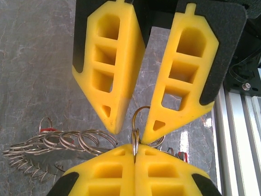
[INFO] the aluminium rail at pixel <249, 127> left/right from fingers: right by 18.2 cm
[INFO] the aluminium rail at pixel <249, 127> along-axis offset from the gripper tips: 16.1 cm
